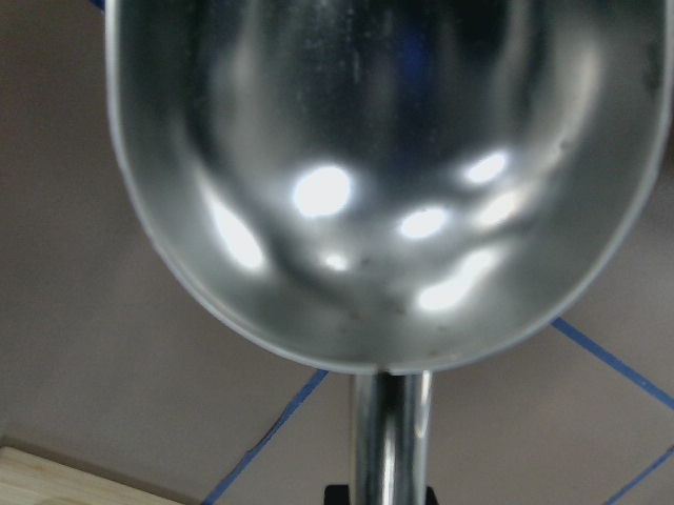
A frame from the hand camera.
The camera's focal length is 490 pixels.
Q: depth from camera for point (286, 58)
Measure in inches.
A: 4.7
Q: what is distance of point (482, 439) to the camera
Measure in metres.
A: 0.477
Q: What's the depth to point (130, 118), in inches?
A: 4.7
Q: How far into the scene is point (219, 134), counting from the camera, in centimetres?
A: 12.2
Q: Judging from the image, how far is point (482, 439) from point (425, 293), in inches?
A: 16.5
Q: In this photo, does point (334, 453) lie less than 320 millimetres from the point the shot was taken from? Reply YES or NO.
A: NO
